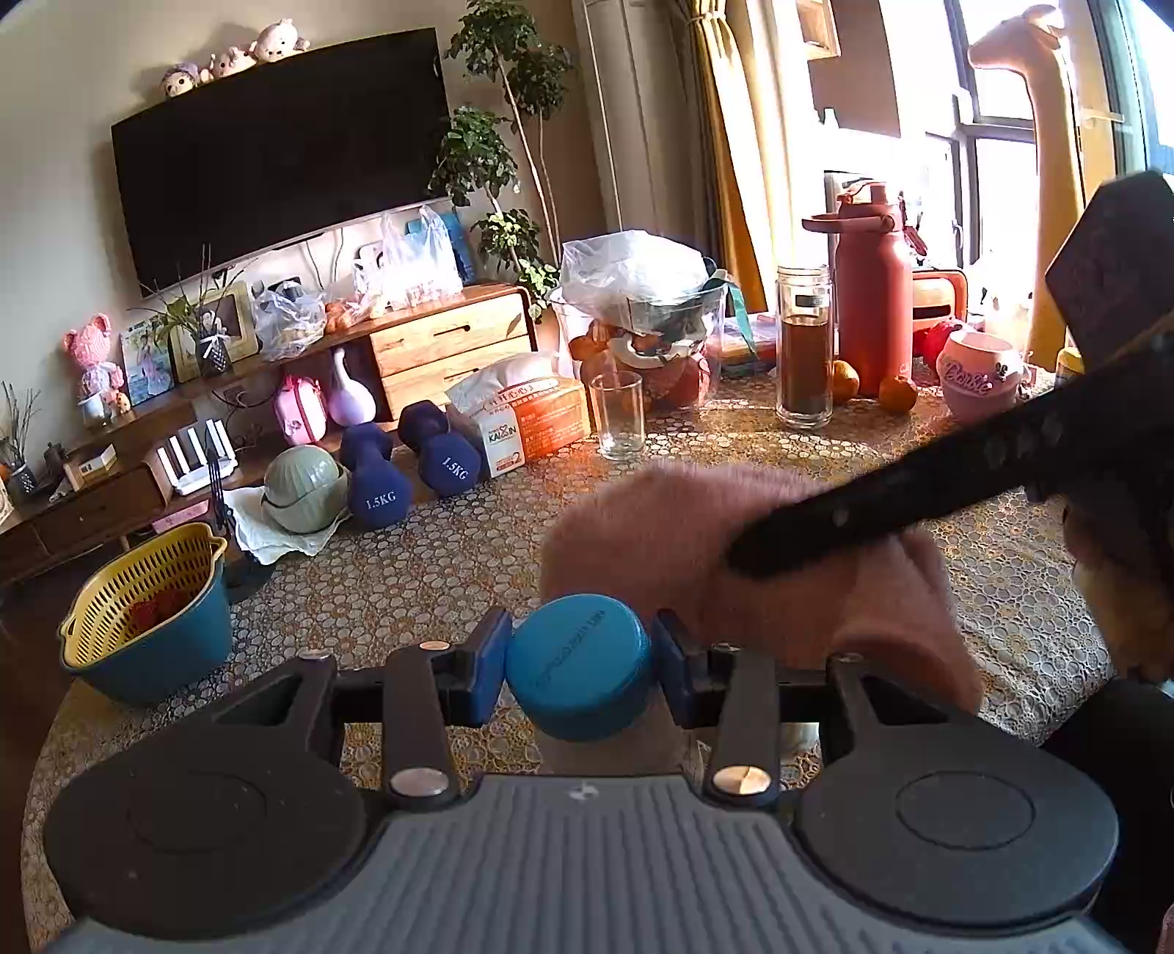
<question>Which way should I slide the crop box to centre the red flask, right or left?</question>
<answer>right</answer>
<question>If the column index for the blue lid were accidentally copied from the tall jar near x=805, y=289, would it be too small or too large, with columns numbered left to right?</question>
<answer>too large</answer>
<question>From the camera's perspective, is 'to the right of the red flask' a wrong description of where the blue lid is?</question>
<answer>yes</answer>
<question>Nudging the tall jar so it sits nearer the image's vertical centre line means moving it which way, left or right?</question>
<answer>left</answer>
